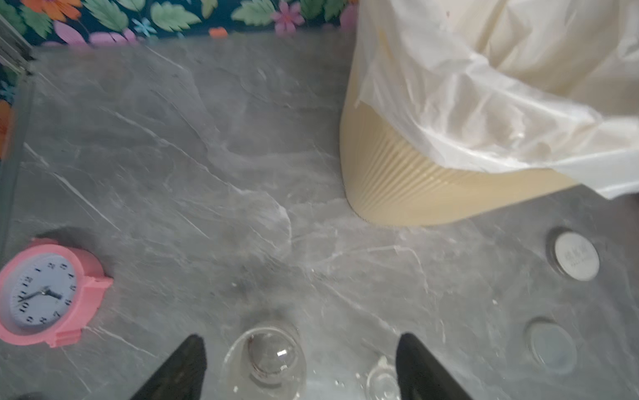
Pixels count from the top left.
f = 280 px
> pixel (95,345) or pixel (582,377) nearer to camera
Pixel (95,345)
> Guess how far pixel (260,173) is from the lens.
About 423 mm
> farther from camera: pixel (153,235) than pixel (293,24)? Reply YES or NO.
NO
